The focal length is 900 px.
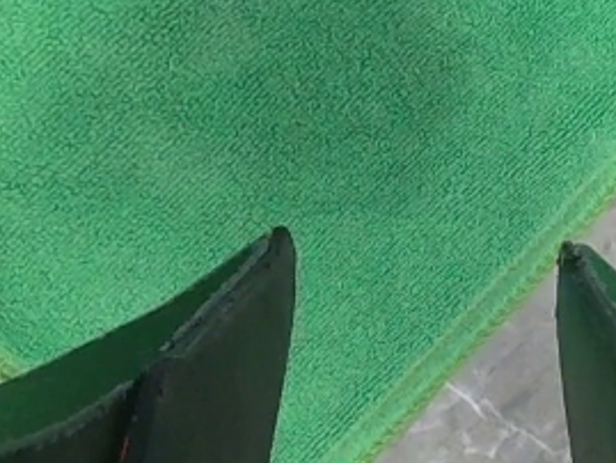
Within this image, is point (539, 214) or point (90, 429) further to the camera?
point (539, 214)

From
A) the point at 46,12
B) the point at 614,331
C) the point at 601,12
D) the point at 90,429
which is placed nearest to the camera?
the point at 90,429

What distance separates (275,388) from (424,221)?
0.072 metres

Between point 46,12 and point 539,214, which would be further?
point 539,214

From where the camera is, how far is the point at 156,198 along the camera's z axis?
19.0cm

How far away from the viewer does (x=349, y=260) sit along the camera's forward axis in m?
0.202

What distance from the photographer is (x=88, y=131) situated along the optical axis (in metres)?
0.181

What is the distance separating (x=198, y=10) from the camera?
17.6 cm

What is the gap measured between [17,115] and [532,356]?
0.446ft

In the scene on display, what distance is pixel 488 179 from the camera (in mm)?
202

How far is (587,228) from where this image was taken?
0.720ft

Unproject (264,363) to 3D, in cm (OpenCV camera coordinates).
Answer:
(-0.6, 1.9, 13.4)

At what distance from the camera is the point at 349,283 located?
20.4 centimetres

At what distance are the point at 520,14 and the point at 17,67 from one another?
10.1 centimetres

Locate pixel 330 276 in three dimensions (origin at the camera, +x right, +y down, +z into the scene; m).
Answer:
(0.006, 0.010, 0.203)

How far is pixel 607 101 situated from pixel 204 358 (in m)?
0.131

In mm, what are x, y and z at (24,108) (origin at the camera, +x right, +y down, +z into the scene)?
(-52, -23, 176)

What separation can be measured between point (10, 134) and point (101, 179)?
0.062ft

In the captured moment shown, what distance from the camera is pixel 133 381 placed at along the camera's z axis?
0.300 ft

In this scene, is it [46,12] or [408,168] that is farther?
[408,168]

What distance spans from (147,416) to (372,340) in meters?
0.126

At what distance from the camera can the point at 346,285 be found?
0.204 m

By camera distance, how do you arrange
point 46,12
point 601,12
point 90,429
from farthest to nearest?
point 601,12
point 46,12
point 90,429
